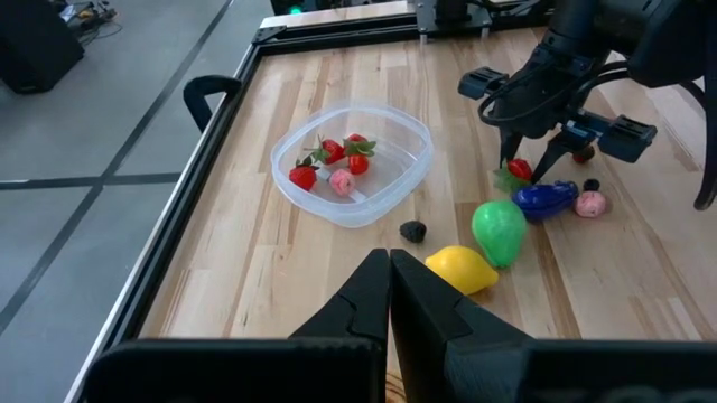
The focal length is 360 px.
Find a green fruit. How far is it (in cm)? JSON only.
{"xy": [499, 225], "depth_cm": 32.9}
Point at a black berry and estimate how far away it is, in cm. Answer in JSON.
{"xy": [415, 228], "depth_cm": 38.1}
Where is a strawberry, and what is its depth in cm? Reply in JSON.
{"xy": [303, 175], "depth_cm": 45.6}
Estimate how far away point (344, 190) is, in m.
0.444
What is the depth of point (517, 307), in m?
0.328
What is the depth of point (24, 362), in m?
1.397
